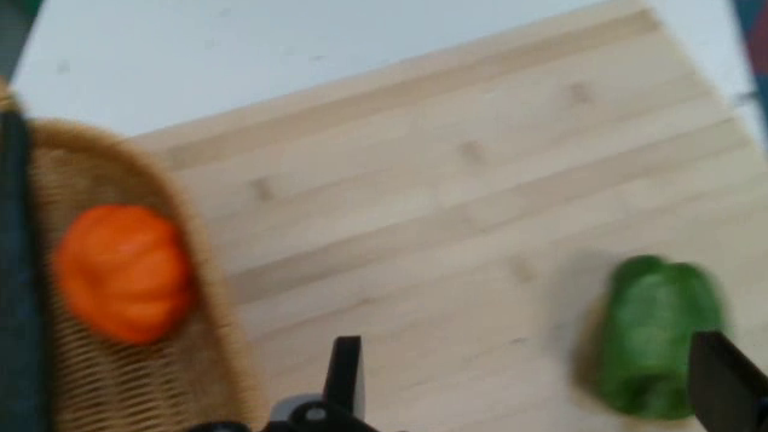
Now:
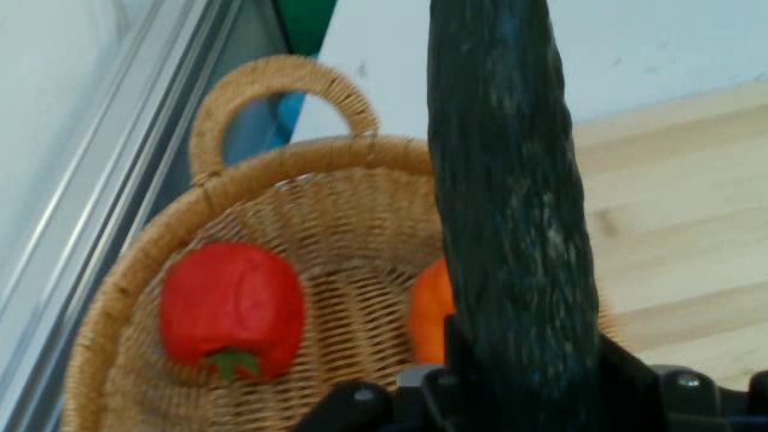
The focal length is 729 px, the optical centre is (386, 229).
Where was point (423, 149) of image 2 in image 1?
[69, 132]
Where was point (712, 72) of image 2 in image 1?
[368, 55]
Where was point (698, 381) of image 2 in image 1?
on the gripper
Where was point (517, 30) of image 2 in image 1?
out of view
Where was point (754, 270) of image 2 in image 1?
[377, 217]
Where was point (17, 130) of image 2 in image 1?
out of view
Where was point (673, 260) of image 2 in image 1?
[315, 215]
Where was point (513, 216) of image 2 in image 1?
out of view
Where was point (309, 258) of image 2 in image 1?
out of view
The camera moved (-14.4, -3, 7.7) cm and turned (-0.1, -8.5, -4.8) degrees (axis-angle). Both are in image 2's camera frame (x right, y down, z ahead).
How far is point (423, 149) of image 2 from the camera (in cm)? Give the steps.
Match in image 1: (69, 132)
Lens distortion: small
Corrected for the turn = (69, 132) rotated by (0.1, 8.5, 4.8) degrees = (199, 115)
Parallax in x = 199 - 423 = -224 px
Pixels from centre = 199 - 386 = -187 px
Depth = (focal length × move right - pixels from centre × move ahead) / parallax = (729 × (-14.4) - (-187) × 7.7) / (-224) = (-10497.6 - (-1439.9)) / (-224) = -9057.7 / (-224) = 40.4 cm
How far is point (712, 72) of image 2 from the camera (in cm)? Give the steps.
Match in image 1: (368, 55)
Lens distortion: small
Corrected for the turn = (368, 55) rotated by (0.1, 8.5, 4.8) degrees = (491, 56)
Parallax in x = 491 - 712 = -221 px
Pixels from centre = 491 - 386 = 105 px
Depth = (focal length × move right - pixels from centre × move ahead) / parallax = (729 × (-14.4) - 105 × 7.7) / (-221) = (-10497.6 - 808.5) / (-221) = -11306.1 / (-221) = 51.2 cm
